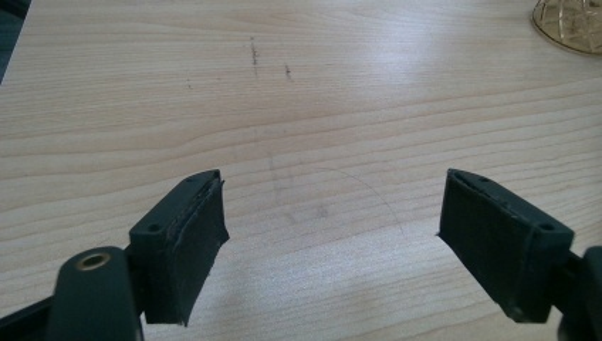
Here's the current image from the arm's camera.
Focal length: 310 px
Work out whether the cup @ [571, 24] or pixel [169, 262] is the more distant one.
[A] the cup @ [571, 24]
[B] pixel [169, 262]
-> [A] the cup @ [571, 24]
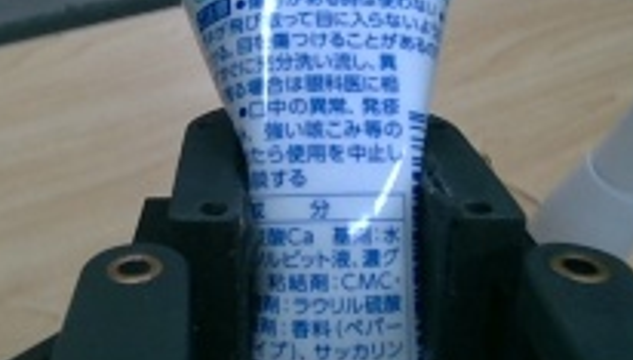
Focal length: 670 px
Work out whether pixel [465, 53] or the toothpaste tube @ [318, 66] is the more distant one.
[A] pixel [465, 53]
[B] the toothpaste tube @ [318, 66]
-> [A] pixel [465, 53]
